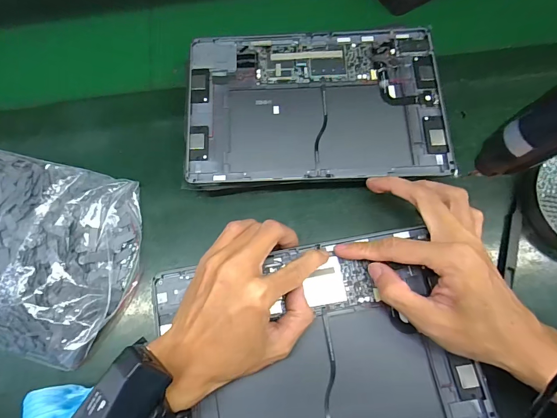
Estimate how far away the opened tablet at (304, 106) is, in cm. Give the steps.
Edges: (187, 113), (444, 101)
True size ≈ 26.1 cm
Size in pixels = √((444 - 187)² + (113 - 101)²) = 257 px
Focal length ≈ 350 px
Depth = focal length · true size / size in pixels = 350 · 26.1 / 257 = 35.5 cm
